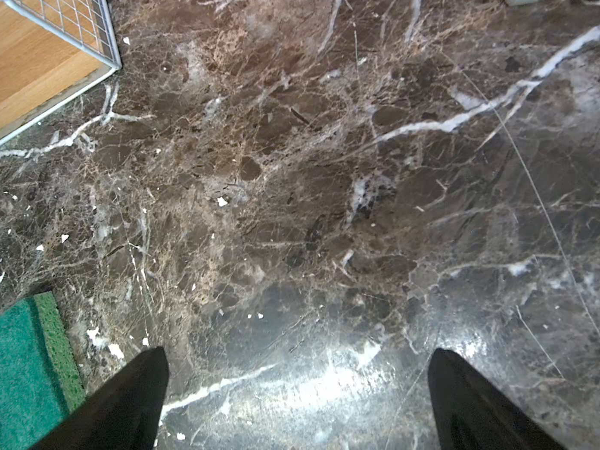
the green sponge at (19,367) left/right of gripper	left
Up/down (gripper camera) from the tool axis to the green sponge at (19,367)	down
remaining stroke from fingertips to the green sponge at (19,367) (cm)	8.2
